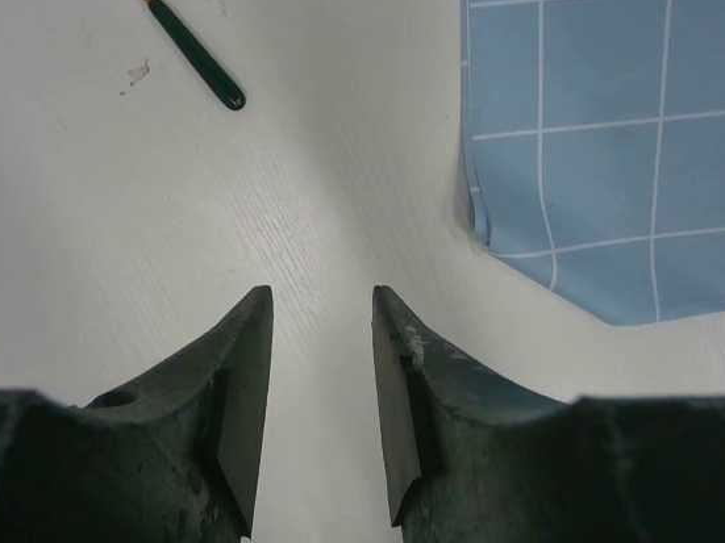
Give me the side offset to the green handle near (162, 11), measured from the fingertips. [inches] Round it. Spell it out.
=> four inches left
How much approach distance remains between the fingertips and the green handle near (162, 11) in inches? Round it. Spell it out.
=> nine inches
